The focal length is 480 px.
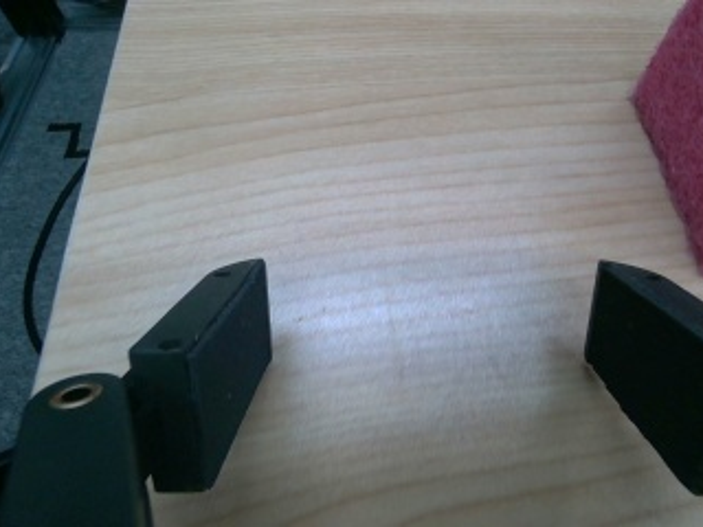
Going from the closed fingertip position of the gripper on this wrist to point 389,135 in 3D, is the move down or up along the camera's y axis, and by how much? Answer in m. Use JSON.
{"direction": "up", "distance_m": 0.045}

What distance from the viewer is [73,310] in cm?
11.5

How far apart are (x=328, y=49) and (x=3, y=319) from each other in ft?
2.94

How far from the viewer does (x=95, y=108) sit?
1.08m

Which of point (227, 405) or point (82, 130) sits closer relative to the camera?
point (227, 405)

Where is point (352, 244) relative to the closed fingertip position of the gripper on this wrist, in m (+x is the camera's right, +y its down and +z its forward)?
(-0.017, -0.012, 0.009)

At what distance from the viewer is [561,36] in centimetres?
16.1

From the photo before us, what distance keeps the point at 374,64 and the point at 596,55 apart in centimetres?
7.6

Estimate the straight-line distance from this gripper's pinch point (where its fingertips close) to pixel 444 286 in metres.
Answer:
0.006

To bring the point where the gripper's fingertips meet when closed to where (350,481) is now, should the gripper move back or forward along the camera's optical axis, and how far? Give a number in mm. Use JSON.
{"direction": "back", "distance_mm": 18}

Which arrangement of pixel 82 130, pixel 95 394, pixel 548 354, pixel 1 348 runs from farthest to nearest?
pixel 82 130, pixel 1 348, pixel 548 354, pixel 95 394

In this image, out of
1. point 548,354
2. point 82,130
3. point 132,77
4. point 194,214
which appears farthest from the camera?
point 82,130

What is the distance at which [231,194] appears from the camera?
0.13 m

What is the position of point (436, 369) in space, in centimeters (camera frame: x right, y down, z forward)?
(1.9, 2.4, 10.5)

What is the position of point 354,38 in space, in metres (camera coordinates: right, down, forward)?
(0.001, -0.077, 0.162)

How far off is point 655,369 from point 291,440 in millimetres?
69

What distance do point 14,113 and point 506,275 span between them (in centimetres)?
125.8

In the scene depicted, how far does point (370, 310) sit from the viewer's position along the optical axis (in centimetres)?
11.3

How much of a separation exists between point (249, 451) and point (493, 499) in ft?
0.16

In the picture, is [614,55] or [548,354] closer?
[548,354]

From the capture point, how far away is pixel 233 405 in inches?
3.04

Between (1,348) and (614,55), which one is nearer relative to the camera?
(614,55)

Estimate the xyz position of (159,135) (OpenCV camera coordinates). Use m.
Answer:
(-0.055, -0.037, 0.142)

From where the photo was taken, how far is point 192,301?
78 millimetres

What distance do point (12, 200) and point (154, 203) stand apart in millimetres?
1025

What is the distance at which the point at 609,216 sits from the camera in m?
0.12

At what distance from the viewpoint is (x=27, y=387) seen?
77.1 cm
